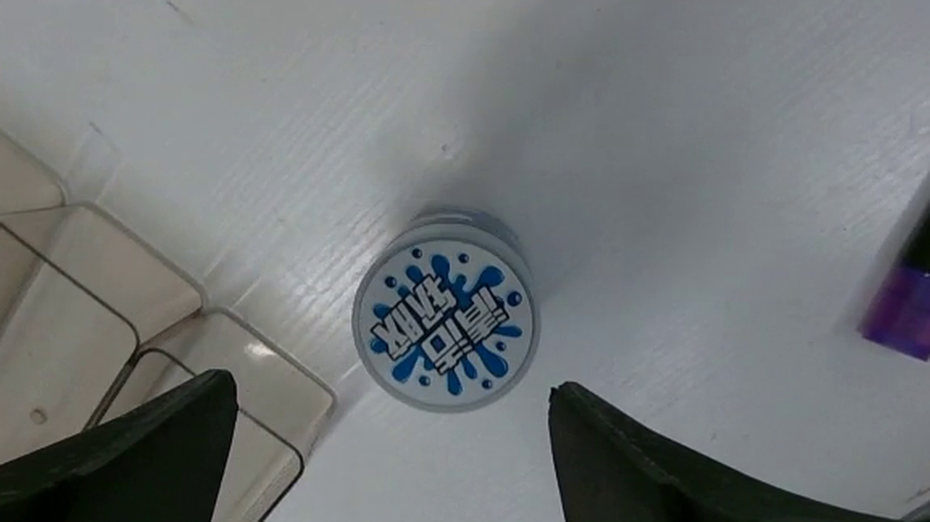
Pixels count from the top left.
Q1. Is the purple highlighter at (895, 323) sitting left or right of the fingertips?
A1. right

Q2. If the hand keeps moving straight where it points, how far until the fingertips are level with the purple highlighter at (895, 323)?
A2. about 7.7 cm

